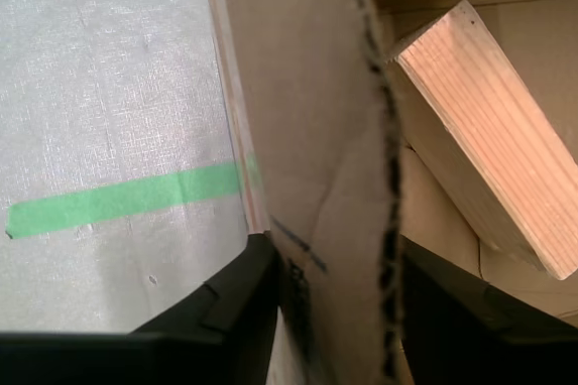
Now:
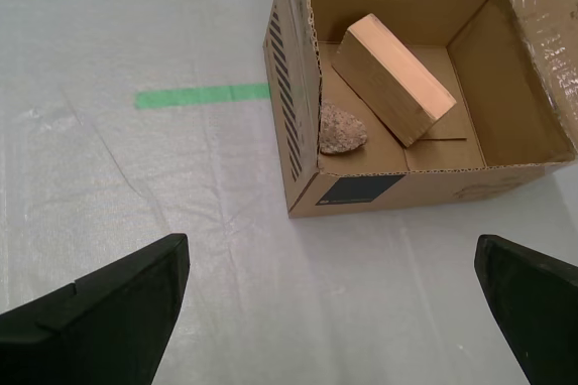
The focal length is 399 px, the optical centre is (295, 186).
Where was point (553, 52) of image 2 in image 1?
out of view
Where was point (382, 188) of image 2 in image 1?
out of view
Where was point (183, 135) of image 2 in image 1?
[101, 281]
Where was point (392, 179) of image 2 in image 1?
out of view
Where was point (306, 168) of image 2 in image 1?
out of view
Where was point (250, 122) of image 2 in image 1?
[217, 242]
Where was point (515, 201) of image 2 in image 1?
out of view
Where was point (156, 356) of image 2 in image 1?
on the gripper
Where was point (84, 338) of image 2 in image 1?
on the gripper
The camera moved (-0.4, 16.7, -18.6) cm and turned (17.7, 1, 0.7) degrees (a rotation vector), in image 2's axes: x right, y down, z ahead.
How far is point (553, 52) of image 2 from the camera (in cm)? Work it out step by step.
Match in image 1: out of view, so can't triangulate
Depth: about 35.2 cm
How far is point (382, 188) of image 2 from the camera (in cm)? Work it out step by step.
Match in image 1: out of view, so can't triangulate
Depth: about 32.3 cm
